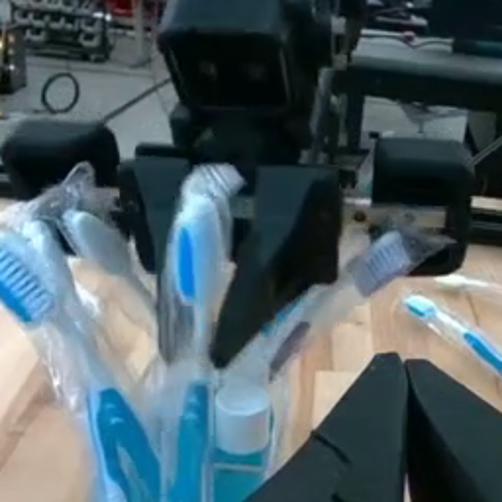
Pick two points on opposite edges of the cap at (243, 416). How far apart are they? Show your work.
Physical size ≈ 2.8 cm
Edge pixels: (243, 385), (243, 453)
Apparent size = 453 − 385 = 68 px
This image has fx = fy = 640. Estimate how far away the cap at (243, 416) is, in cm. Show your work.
Depth = focal length × physical size ÷ apparent size = 640 × 2.8 ÷ 68 = 26.4 cm
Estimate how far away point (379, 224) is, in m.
0.257
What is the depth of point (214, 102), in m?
0.253
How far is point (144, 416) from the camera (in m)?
0.235
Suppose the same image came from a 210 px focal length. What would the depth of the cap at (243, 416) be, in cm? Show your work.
Depth = focal length × physical size ÷ apparent size = 210 × 2.8 ÷ 68 = 8.6 cm
